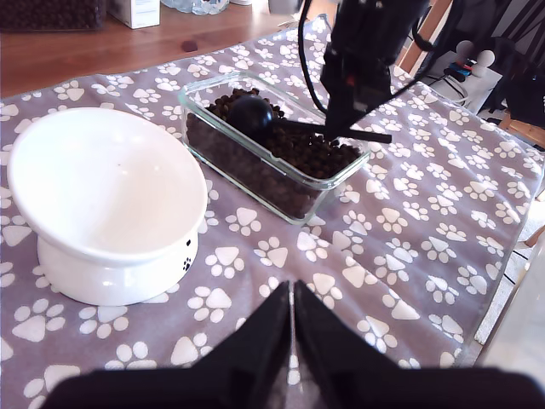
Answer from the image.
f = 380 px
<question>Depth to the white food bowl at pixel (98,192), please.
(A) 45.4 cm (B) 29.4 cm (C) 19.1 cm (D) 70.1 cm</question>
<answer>(B) 29.4 cm</answer>
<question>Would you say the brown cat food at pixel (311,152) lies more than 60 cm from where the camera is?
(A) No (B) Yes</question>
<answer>(A) No</answer>
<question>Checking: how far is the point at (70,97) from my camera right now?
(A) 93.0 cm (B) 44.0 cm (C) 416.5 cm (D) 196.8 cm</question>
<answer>(B) 44.0 cm</answer>
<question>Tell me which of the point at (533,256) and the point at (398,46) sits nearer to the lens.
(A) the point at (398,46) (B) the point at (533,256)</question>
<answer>(A) the point at (398,46)</answer>
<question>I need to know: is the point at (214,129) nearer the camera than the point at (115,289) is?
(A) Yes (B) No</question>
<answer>(B) No</answer>
